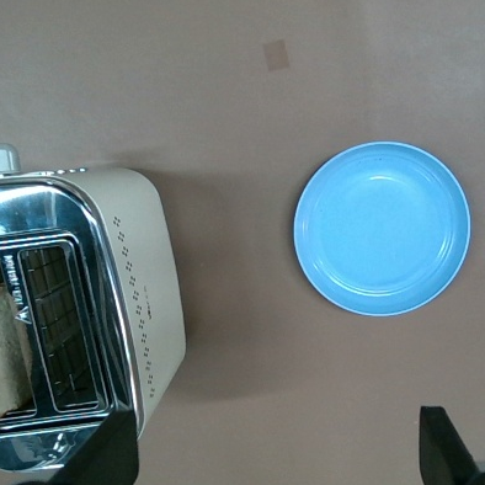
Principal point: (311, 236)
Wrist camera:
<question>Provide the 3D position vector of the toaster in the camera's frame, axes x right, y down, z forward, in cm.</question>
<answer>(-18.2, 0.5, 36.9)</answer>
